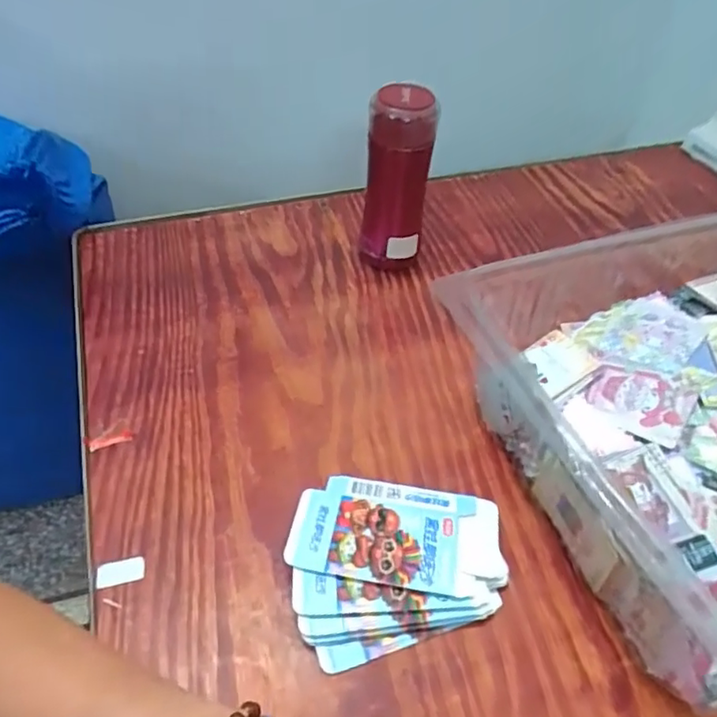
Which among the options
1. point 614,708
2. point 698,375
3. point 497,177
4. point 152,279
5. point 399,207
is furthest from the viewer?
point 497,177

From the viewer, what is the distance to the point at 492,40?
2.528 feet

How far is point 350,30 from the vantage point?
1.857 feet

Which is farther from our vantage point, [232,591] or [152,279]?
[152,279]

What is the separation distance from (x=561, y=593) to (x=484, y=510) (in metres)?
0.078

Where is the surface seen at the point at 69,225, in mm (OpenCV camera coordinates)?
(-334, -154, 664)

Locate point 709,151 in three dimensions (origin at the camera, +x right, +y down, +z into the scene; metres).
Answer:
(0.540, -0.319, 0.884)

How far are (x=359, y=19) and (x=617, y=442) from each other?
1.445 ft

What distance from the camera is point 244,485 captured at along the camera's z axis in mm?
468

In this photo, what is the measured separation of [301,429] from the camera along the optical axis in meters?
0.501

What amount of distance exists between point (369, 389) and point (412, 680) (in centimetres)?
24.3

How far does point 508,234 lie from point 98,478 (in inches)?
21.12

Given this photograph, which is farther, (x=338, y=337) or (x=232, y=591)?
(x=338, y=337)

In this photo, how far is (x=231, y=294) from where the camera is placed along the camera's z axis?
0.624m

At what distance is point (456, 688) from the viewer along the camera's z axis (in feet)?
1.214

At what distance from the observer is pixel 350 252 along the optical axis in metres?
0.674

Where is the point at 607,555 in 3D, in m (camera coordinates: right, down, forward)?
(0.163, 0.129, 0.375)

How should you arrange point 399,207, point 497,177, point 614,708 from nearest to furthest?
point 614,708, point 399,207, point 497,177

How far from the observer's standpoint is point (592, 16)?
85.1cm

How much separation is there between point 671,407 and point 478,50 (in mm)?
570

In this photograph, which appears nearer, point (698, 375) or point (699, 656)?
point (699, 656)

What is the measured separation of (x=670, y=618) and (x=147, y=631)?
1.077 feet

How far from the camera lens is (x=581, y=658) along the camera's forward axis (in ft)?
1.259
